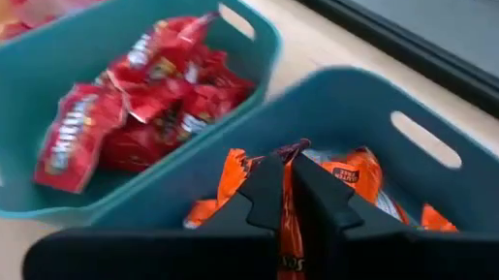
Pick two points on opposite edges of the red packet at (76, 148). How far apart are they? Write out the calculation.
Actual size: about 7.4 cm
Endpoints: (60, 189), (102, 87)
Apparent size = sqrt((102 - 60)^2 + (189 - 87)^2) = 110 px
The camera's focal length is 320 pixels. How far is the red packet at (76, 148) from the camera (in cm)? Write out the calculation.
Distance = focal length * actual size / apparent size = 320 * 7.4 / 110 = 21.5 cm
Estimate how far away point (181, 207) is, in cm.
18.5
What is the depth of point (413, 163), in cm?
20.3
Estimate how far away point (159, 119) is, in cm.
23.0
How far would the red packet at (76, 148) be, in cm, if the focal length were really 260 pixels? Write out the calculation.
Distance = focal length * actual size / apparent size = 260 * 7.4 / 110 = 17.5 cm
